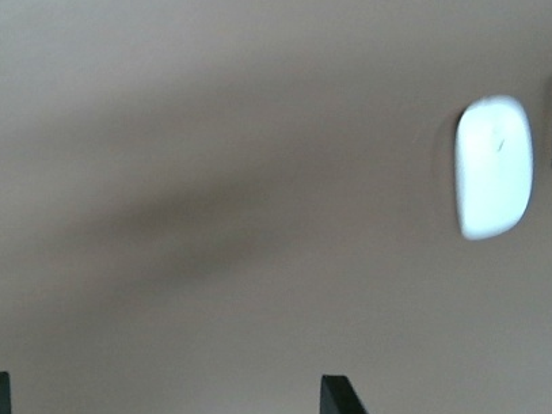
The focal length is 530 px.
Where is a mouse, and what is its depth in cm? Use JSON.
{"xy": [495, 140], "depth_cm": 41.5}
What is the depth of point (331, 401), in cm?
13.3
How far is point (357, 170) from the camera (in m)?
0.42
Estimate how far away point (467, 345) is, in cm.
49.0
